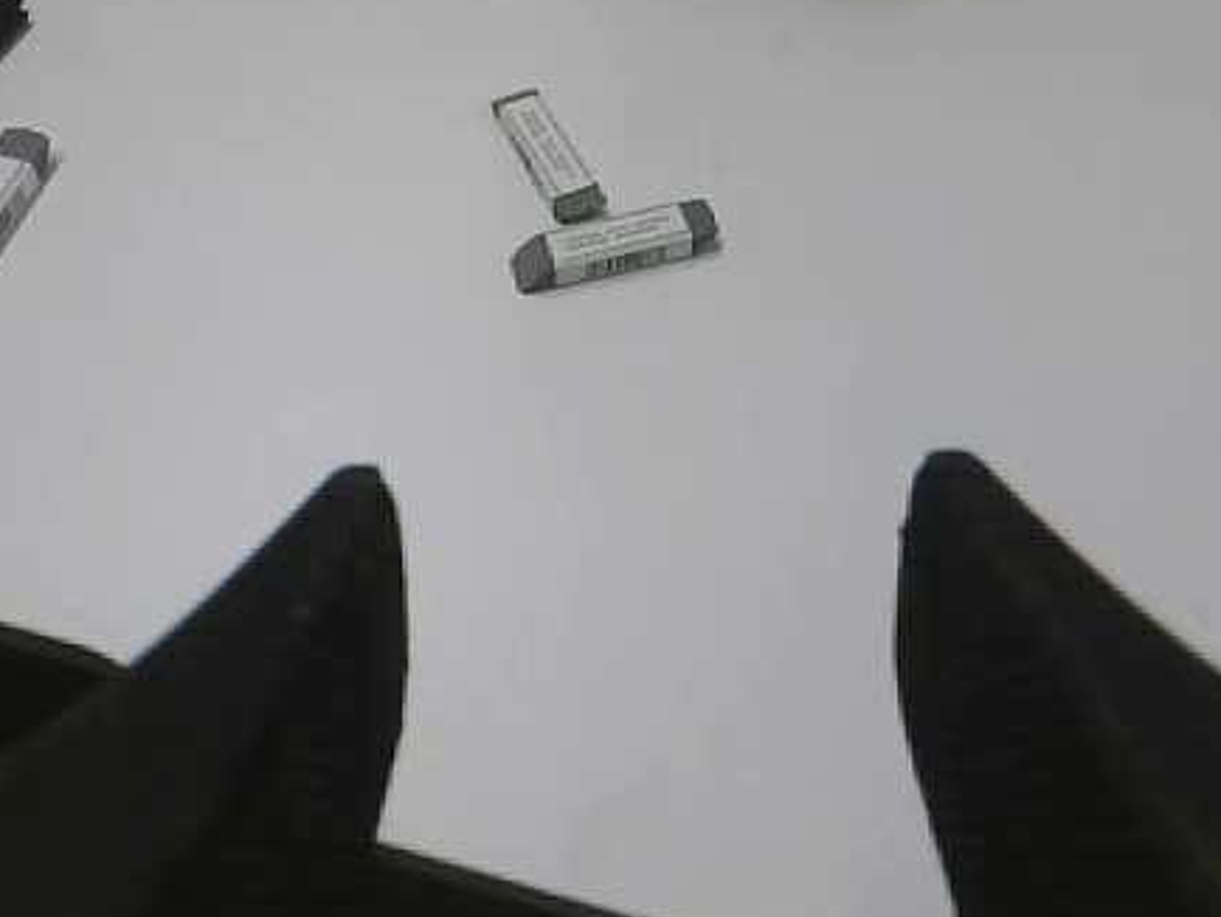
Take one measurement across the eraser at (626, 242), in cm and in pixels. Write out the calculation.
True span ~ 6.5 cm
Edges: (512, 270), (715, 222)
Apparent span = sqrt((715 - 512)**2 + (270 - 222)**2) = 209 px
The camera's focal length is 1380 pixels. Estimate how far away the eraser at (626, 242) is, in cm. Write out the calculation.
Depth = focal length * true span / apparent span = 1380 * 6.5 / 209 = 42.9 cm
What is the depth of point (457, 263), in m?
0.43
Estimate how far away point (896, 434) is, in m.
0.40
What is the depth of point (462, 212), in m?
0.44
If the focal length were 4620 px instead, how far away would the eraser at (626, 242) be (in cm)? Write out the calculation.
Depth = focal length * true span / apparent span = 4620 * 6.5 / 209 = 143.7 cm
